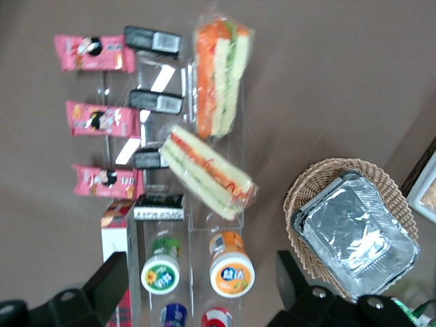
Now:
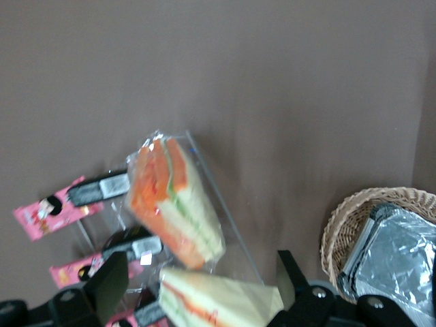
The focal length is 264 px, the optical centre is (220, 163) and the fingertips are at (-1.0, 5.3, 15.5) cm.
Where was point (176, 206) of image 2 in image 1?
[230, 49]
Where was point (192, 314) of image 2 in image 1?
[190, 159]
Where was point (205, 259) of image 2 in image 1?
[212, 130]
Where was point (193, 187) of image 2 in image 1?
[249, 41]
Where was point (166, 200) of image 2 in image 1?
[227, 40]
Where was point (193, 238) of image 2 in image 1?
[218, 98]
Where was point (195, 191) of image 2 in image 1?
[248, 46]
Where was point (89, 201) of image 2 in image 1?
[138, 46]
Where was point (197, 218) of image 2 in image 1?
[235, 75]
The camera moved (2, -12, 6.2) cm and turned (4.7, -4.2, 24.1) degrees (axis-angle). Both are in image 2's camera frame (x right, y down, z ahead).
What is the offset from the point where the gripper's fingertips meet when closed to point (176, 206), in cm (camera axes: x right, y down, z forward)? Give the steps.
Match in image 1: (230, 49)
Lens distortion: small
With the camera's turn undone = (230, 49) rotated by (-4.7, 4.2, -24.1) degrees = (207, 75)
Shift in y = 75 - 206 = -131 px
Pixels from centre = 75 - 163 = -88 px
Depth = (focal length * move down - pixels from centre * move ahead) / shift = (264 * (-12) - (-88) * 6.2) / (-131) = (-3168 - (-545.6)) / (-131) = -2622.4 / (-131) = 20.0 cm
Right of the camera = (x - centre x) * depth / focal length = (176 - 220) * 20.0 / 264 = -3.3 cm
Down from the camera = (y - centre y) * depth / focal length = (206 - 163) * 20.0 / 264 = 3.3 cm
Offset = (right, down, depth) - fingertips = (-3.3, 3.3, 20.0) - (-1.0, 5.3, 15.5) = (-2.3, -2.0, 4.5) cm
Between the fingers? no
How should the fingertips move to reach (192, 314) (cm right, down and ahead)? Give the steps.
Match in image 1: (190, 159)
Lens distortion: small
With the camera's turn undone = (190, 159) rotated by (-4.7, 4.2, -24.1) degrees = (214, 189)
Shift in y = 189 - 314 = -125 px
Pixels from centre = 189 - 163 = 26 px
Depth = (focal length * move down - pixels from centre * move ahead) / shift = (264 * (-12) - 26 * 6.2) / (-125) = (-3168 - 161.2) / (-125) = -3329.2 / (-125) = 26.6 cm
Right of the camera ≈ -2.9 cm
Down from the camera ≈ 15.4 cm
Offset = (right, down, depth) - fingertips = (-2.9, 15.4, 26.6) - (-1.0, 5.3, 15.5) = (-1.9, 10.1, 11.1) cm
Between the fingers? no
